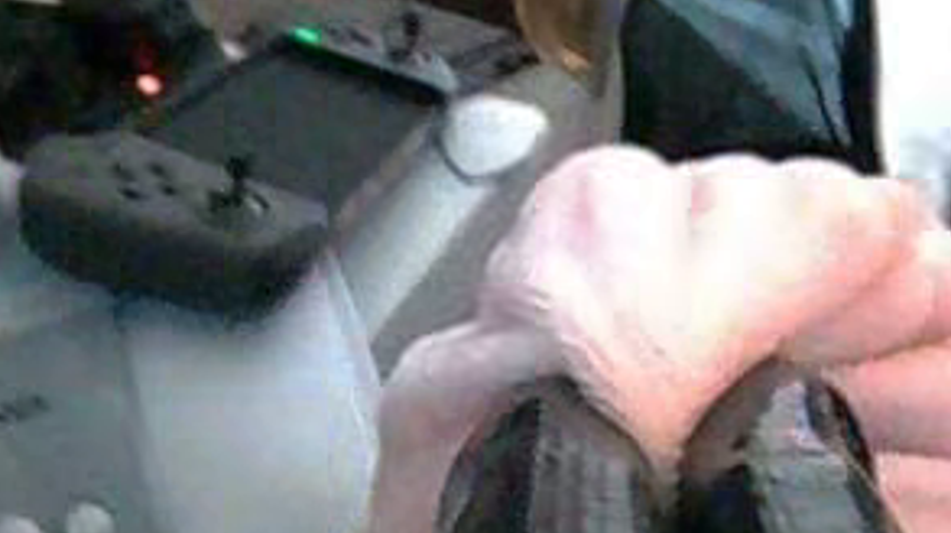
[request] In this picture, how far from the camera is the remote? I need it in centimeters.
[reply] 40.8 centimetres
